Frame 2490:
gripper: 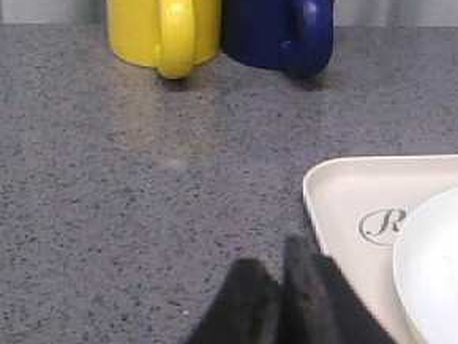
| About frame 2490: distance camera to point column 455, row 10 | 26.8 inches |
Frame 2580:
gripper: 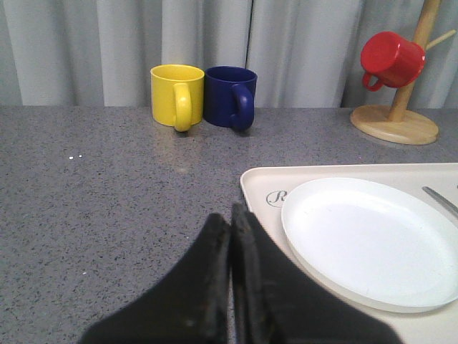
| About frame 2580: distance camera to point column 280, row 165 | 19.7 inches |
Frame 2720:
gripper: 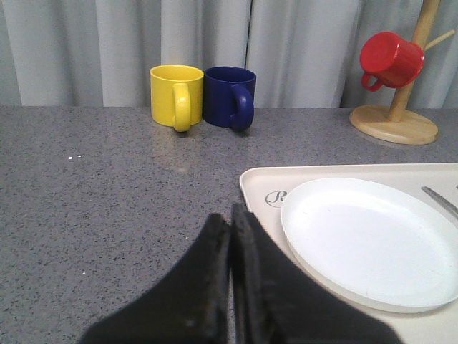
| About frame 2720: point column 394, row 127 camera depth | 24.2 inches |
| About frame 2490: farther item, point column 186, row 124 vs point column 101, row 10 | point column 101, row 10 |
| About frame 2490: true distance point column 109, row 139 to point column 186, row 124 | 2.1 inches |
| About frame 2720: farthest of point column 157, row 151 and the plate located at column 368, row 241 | point column 157, row 151 |
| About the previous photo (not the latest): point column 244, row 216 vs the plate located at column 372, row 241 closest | point column 244, row 216 |
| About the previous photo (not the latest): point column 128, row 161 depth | 19.0 inches |
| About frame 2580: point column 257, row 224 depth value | 4.2 inches |
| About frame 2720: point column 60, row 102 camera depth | 25.1 inches |
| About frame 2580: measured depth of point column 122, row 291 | 11.7 inches |
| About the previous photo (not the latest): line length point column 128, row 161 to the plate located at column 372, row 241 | 12.6 inches |
